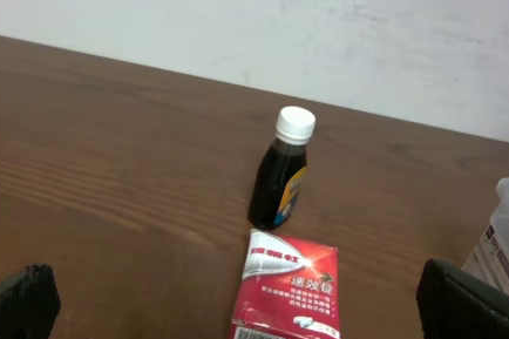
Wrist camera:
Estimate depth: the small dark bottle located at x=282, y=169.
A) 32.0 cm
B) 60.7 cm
A

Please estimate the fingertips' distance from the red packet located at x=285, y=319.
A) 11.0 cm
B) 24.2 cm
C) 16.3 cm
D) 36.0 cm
C

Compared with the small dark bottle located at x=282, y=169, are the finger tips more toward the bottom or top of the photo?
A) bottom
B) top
A

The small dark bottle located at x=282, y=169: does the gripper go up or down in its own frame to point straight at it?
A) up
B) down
B

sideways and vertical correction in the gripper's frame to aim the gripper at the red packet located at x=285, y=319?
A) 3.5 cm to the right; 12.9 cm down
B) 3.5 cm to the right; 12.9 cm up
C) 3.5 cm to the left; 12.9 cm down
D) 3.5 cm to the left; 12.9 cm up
A

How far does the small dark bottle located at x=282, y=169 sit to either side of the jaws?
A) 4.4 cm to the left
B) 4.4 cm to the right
B

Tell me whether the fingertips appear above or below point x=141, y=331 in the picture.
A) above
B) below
A

